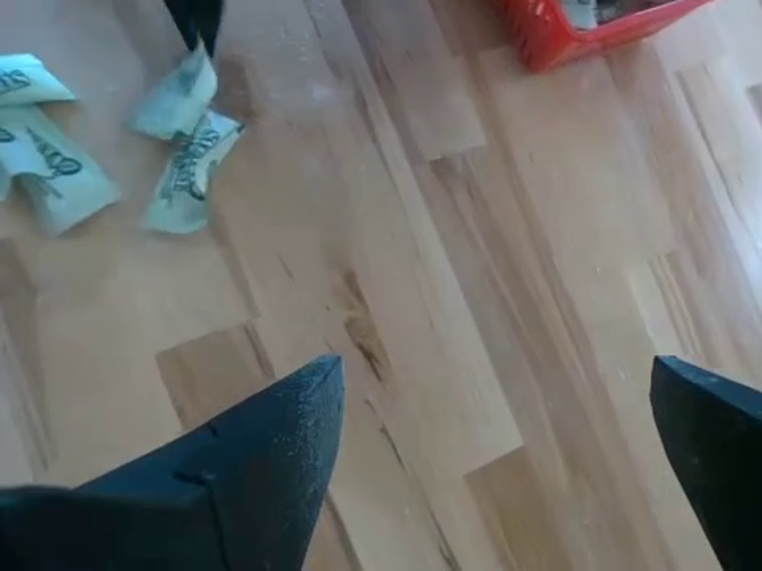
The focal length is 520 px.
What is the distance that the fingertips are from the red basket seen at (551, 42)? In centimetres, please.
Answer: About 19.0 cm straight-line.
